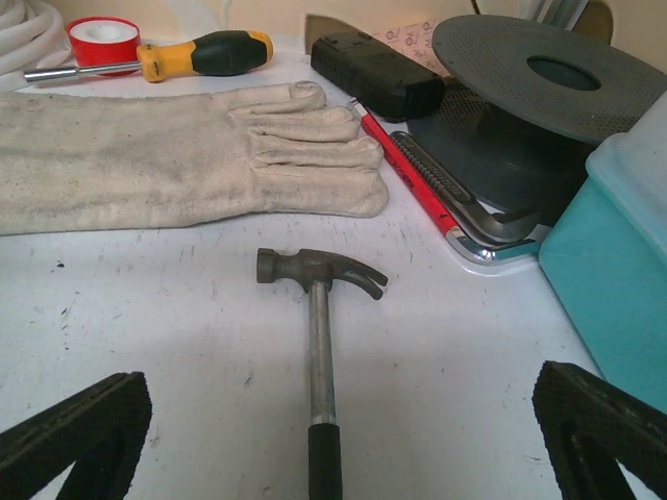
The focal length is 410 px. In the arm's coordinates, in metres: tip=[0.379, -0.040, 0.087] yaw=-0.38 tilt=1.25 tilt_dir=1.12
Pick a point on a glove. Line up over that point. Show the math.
Glove: pixel (186, 160)
Going straight down, the gripper lands at: (298, 477)
Offset right in the picture: about -0.076 m
Offset up in the picture: about 0.147 m
Picture right, in the arm's axes = (cos(yaw), sin(yaw)) = (cos(-0.38), sin(-0.38)) = (0.929, -0.371)
Picture up, in the arm's axes = (-sin(yaw), cos(yaw)) = (0.371, 0.929)
Move = offset right * picture right + offset up * picture up = -0.076 * (0.929, -0.371) + 0.147 * (0.371, 0.929) = (-0.016, 0.165) m
Goal = tip + move = (0.379, -0.040) + (-0.016, 0.165) = (0.363, 0.125) m
Length of the move = sqrt((-0.016)^2 + 0.165^2) = 0.166 m
Lined up before the move (within 0.02 m)? 0.166 >= 0.02, so no
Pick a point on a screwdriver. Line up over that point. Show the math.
Screwdriver: pixel (221, 52)
Going straight down, the gripper lands at: (298, 477)
Offset right in the picture: about -0.085 m
Offset up in the picture: about 0.290 m
Picture right, in the arm's axes = (cos(yaw), sin(yaw)) = (cos(-0.38), sin(-0.38)) = (0.929, -0.371)
Picture up, in the arm's axes = (-sin(yaw), cos(yaw)) = (0.371, 0.929)
Move = offset right * picture right + offset up * picture up = -0.085 * (0.929, -0.371) + 0.290 * (0.371, 0.929) = (0.029, 0.301) m
Goal = tip + move = (0.379, -0.040) + (0.029, 0.301) = (0.408, 0.261) m
Length of the move = sqrt(0.029^2 + 0.301^2) = 0.302 m
Lined up before the move (within 0.02 m)? 0.302 >= 0.02, so no
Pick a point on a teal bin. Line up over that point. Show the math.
Teal bin: pixel (602, 255)
Going straight down, the gripper lands at: (298, 477)
Offset right in the picture: about 0.136 m
Offset up in the picture: about 0.091 m
Picture right, in the arm's axes = (cos(yaw), sin(yaw)) = (cos(-0.38), sin(-0.38)) = (0.929, -0.371)
Picture up, in the arm's axes = (-sin(yaw), cos(yaw)) = (0.371, 0.929)
Move = offset right * picture right + offset up * picture up = 0.136 * (0.929, -0.371) + 0.091 * (0.371, 0.929) = (0.160, 0.034) m
Goal = tip + move = (0.379, -0.040) + (0.160, 0.034) = (0.539, -0.006) m
Length of the move = sqrt(0.160^2 + 0.034^2) = 0.164 m
Lined up before the move (within 0.02 m)? 0.164 >= 0.02, so no
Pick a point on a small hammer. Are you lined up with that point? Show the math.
Small hammer: pixel (314, 270)
Going straight down, the gripper lands at: (298, 477)
Offset right in the picture: about 0.000 m
Offset up in the picture: about 0.087 m
Picture right, in the arm's axes = (cos(yaw), sin(yaw)) = (cos(-0.38), sin(-0.38)) = (0.929, -0.371)
Picture up, in the arm's axes = (-sin(yaw), cos(yaw)) = (0.371, 0.929)
Move = offset right * picture right + offset up * picture up = 0.000 * (0.929, -0.371) + 0.087 * (0.371, 0.929) = (0.032, 0.081) m
Goal = tip + move = (0.379, -0.040) + (0.032, 0.081) = (0.411, 0.041) m
Length of the move = sqrt(0.032^2 + 0.081^2) = 0.087 m
Lined up (within 0.02 m)? 0.087 >= 0.02, so no
